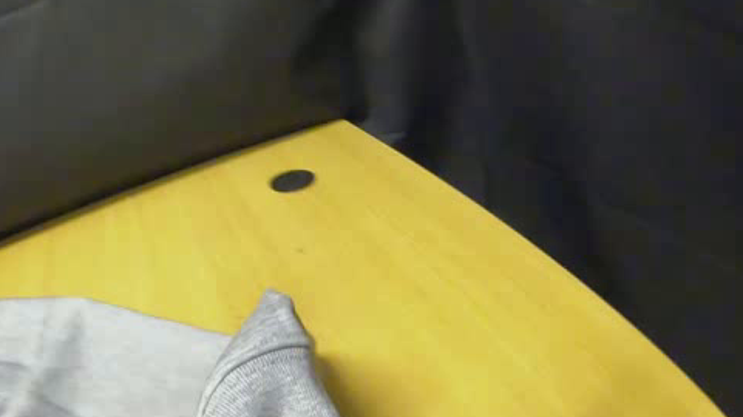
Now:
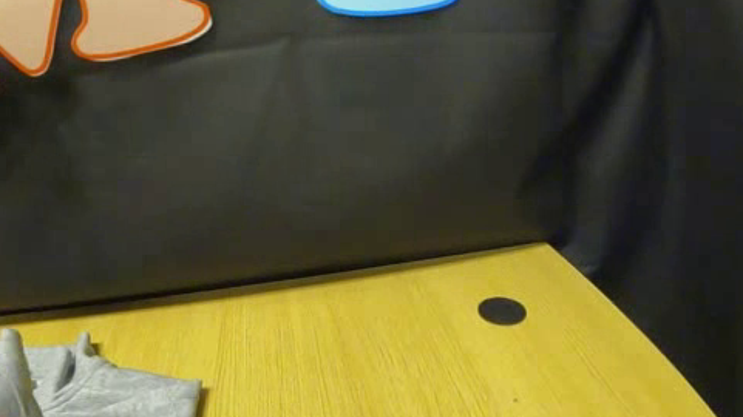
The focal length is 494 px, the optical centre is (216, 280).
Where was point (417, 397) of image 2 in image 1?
[207, 264]
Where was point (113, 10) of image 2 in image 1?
out of view
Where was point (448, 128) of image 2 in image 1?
[209, 37]
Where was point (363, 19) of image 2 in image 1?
out of view
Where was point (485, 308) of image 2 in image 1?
[277, 181]
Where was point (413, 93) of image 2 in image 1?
[168, 14]
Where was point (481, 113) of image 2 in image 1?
[239, 18]
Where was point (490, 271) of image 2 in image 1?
[284, 151]
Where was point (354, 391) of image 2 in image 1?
[152, 271]
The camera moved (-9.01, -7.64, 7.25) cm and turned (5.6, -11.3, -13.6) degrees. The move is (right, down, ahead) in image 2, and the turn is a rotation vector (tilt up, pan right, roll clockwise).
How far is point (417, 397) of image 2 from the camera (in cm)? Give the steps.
Same point in image 1: (207, 264)
Lens distortion: too large to triangulate
Estimated depth ≈ 38.9 cm
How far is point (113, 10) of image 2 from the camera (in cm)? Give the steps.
Same point in image 1: out of view, so can't triangulate
Estimated depth ≈ 46.1 cm
